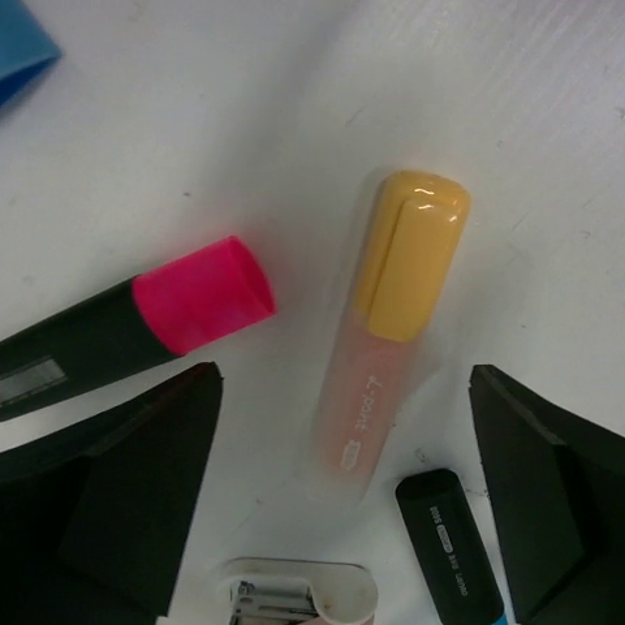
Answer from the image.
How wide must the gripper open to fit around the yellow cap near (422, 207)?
Approximately 2.2 cm
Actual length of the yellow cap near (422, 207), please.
Approximately 4.6 cm
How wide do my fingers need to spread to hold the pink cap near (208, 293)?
Approximately 2.4 cm
